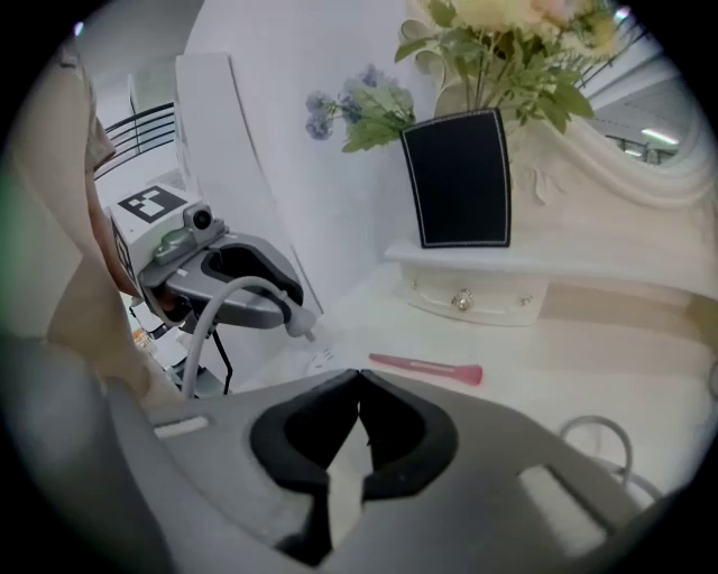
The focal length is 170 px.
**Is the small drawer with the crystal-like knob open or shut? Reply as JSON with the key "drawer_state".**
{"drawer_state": "shut"}

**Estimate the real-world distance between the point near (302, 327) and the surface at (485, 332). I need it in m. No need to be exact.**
0.20 meters

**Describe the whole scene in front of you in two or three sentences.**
You are facing a cream-white vanity with a small drawer, a raised shelf and part of a curved-frame mirror at the right, with yellow and blue-purple flowers and a black panel with a pale stitched-looking edge nearby. A slim pink tool and a grey cable lie on the tabletop beyond your gripper. On the left, a person's arm is beside another grey gripper with a camera and a black-and-white square marker, and its jaws are near a light grey cable.

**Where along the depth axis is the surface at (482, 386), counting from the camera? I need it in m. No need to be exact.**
0.12 meters

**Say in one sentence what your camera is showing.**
A wrist-camera view over grey gripper jaws shows a white dressing table with flowers, a black panel, a pink tool and a grey cable, while a second gripper is held at the left.

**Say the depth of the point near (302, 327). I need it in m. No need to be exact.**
0.14 meters

